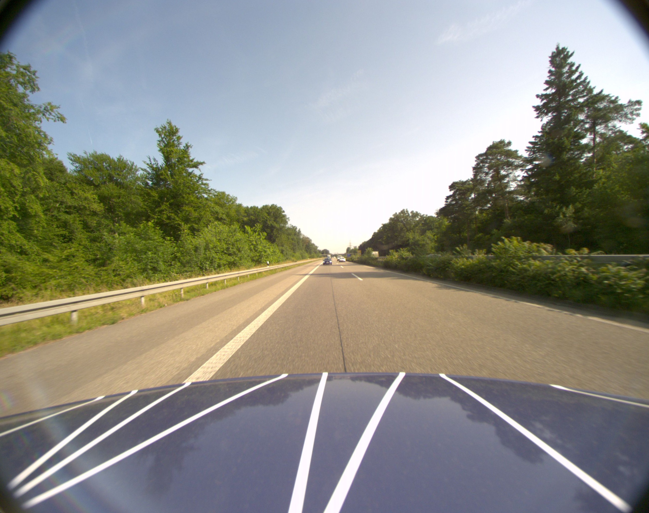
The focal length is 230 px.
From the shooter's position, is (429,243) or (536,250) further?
(429,243)

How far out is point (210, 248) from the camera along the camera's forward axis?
18.9 m

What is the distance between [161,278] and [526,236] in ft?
161

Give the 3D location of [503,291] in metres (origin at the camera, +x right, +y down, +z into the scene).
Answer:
(6.95, 1.26, 8.91)

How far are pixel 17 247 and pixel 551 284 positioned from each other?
3031cm

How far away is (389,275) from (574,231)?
32218 mm

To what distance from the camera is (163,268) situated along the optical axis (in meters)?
14.2

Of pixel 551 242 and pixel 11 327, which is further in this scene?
pixel 551 242

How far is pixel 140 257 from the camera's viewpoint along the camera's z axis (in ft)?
41.2

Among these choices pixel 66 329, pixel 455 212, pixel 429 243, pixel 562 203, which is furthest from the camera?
pixel 429 243

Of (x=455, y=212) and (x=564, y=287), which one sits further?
(x=455, y=212)

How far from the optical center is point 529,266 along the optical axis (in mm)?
8553

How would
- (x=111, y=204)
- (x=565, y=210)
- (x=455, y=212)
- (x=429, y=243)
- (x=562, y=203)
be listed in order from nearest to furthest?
1. (x=565, y=210)
2. (x=562, y=203)
3. (x=111, y=204)
4. (x=455, y=212)
5. (x=429, y=243)

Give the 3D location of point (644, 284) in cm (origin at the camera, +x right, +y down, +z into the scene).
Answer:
(756, 60, 540)

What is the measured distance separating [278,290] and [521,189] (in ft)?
165

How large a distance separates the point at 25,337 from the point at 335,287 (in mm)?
10015

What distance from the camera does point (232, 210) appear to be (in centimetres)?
5820

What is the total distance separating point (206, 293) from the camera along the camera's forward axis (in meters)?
10.8

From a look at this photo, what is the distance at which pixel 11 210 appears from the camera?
50.7 feet

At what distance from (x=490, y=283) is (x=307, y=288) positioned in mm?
8318

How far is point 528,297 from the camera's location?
7.58 meters

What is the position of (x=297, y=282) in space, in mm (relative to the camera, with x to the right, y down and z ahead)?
(-1875, 1585, 15181)

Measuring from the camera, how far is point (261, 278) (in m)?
18.8
